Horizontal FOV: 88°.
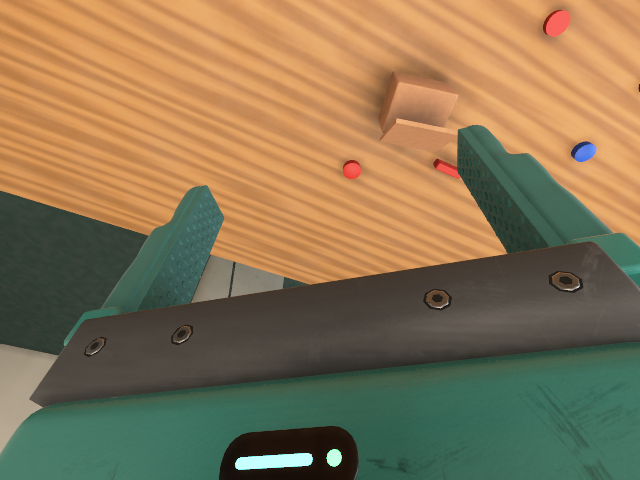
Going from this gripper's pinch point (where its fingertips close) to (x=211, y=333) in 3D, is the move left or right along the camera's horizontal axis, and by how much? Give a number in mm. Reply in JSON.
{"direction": "left", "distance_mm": 26}

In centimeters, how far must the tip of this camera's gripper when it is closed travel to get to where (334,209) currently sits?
29.9

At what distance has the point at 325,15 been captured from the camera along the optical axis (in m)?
0.306

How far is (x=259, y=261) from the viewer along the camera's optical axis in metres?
0.516

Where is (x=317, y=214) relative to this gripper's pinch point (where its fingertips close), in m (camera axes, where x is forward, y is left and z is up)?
(0.305, 0.008, 0.007)

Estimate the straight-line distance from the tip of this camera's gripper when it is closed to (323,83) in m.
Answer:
0.237

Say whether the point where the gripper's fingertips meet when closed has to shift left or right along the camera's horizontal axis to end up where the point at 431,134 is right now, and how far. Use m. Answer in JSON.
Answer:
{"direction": "right", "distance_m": 0.098}

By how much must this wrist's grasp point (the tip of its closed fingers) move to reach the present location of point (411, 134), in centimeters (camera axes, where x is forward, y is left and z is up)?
(16.1, -8.2, 7.1)

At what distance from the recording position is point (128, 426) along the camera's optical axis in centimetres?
5.4

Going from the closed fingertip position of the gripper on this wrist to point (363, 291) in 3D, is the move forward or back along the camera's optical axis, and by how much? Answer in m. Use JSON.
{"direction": "back", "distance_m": 0.086}

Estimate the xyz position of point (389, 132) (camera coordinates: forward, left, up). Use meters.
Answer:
(0.314, -0.066, 0.102)

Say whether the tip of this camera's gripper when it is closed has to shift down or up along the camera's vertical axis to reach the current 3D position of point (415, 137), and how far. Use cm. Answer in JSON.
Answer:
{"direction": "up", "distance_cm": 7.0}

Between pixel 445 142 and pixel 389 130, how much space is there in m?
0.057

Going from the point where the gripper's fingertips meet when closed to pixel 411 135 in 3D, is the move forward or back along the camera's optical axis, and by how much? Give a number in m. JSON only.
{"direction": "forward", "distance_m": 0.163}

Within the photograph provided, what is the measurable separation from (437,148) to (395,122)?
69 millimetres

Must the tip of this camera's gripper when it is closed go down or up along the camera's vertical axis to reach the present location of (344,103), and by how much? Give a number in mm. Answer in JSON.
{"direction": "up", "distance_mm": 119}

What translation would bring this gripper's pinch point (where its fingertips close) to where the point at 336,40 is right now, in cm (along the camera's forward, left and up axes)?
(16.9, -1.2, 16.4)

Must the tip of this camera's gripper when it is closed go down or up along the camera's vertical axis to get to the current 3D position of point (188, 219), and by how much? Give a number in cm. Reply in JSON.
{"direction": "down", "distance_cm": 2.0}

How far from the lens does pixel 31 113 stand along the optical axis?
1.222 ft

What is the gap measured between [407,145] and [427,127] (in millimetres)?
46
